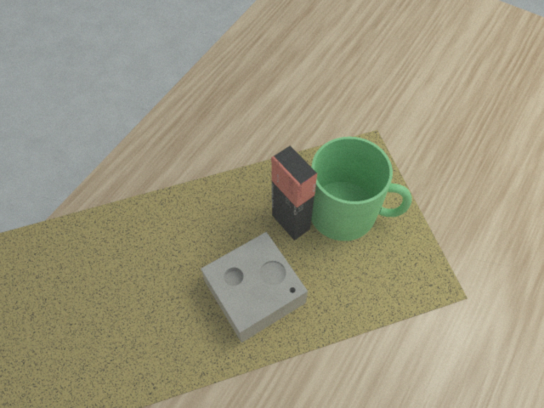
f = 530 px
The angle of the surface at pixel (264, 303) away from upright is 90°.
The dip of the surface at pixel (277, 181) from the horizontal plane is 90°.
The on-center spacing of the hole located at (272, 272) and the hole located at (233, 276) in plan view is 0.04 meters.
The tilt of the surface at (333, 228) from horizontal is 88°.
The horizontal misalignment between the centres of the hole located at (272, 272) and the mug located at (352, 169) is 0.13 meters.
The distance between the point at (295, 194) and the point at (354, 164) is 0.12 meters.
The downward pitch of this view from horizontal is 60°.
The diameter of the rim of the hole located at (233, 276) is 0.02 meters.
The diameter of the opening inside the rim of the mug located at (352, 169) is 0.08 meters.
